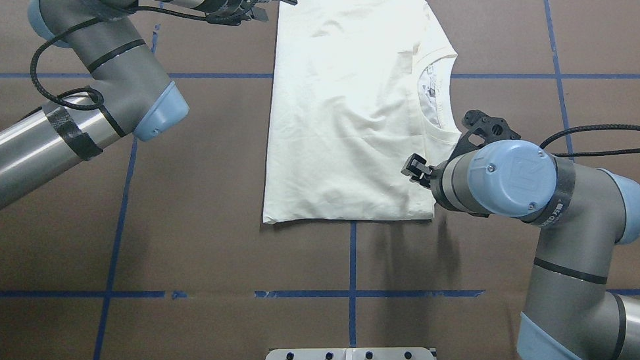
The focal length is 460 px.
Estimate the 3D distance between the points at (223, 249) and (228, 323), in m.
0.118
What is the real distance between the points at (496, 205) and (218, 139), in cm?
56.4
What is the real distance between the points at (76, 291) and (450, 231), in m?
0.628
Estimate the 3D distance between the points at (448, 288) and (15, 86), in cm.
89.1
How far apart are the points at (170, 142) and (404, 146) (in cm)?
43.1
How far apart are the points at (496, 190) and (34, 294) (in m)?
0.763
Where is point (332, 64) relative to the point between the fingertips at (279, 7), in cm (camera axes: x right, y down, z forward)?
7.8, 7.6, 12.6
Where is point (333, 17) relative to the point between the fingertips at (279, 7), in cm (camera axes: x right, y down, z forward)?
7.9, -2.2, 15.7
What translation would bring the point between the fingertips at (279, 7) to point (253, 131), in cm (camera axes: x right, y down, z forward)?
-6.6, 20.5, 9.3
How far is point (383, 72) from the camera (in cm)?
88.8
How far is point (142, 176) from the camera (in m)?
0.823
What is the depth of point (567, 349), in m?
0.462
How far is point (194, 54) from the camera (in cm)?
90.7
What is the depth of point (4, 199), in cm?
51.0
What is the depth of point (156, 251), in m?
0.776
